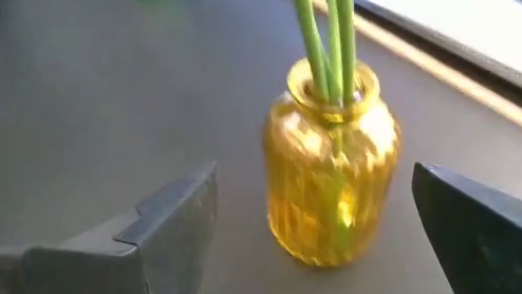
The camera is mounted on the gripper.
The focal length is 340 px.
How far away from the viewer does the yellow vase sit? Measure in cm. Answer: 13
